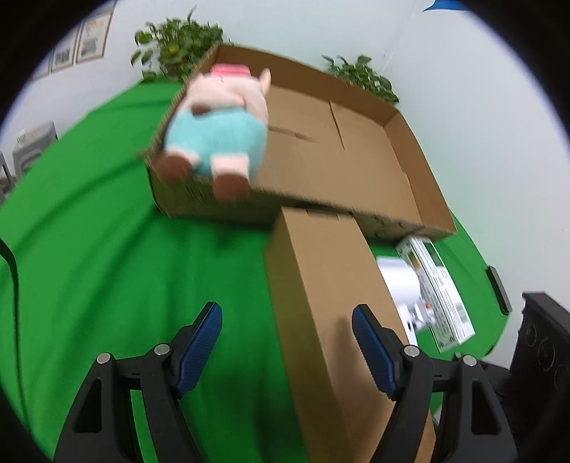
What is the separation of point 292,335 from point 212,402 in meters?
0.077

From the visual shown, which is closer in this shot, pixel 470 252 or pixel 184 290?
pixel 184 290

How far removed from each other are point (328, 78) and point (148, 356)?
52.3 cm

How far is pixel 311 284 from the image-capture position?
0.138 metres

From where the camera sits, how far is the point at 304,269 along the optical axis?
143mm

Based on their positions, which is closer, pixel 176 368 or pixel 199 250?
pixel 176 368

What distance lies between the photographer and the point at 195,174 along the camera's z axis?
0.496 ft

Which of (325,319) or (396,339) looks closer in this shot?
(396,339)

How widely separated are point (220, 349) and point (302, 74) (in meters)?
0.492

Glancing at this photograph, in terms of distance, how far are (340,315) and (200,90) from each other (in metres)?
0.212

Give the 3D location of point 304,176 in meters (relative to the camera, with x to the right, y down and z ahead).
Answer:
(0.024, -0.096, 0.291)

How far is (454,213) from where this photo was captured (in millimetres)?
658

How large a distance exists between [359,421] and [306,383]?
45 millimetres

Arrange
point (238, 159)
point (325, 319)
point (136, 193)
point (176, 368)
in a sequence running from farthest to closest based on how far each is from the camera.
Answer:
point (136, 193) > point (238, 159) > point (325, 319) > point (176, 368)

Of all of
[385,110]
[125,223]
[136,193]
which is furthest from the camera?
[385,110]

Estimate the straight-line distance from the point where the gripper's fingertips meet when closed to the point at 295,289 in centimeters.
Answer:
1.7

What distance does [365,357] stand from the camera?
88mm

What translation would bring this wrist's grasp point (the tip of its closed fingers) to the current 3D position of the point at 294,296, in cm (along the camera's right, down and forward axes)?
(0.6, 0.0, 1.6)

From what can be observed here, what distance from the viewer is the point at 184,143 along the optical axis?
139mm

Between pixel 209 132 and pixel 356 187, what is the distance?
25.1 cm

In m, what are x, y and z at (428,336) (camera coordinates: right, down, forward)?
(0.183, 0.117, 0.222)

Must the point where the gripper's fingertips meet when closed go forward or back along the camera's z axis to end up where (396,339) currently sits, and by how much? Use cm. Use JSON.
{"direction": "back", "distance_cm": 5.3}

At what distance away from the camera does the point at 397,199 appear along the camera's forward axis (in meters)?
0.365

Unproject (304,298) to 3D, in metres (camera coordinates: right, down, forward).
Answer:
(0.011, 0.033, 0.134)

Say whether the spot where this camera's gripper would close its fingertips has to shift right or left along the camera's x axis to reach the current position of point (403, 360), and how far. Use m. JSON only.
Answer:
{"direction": "right", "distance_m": 0.045}

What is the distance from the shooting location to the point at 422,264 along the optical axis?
0.258 metres

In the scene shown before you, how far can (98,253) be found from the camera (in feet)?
0.465
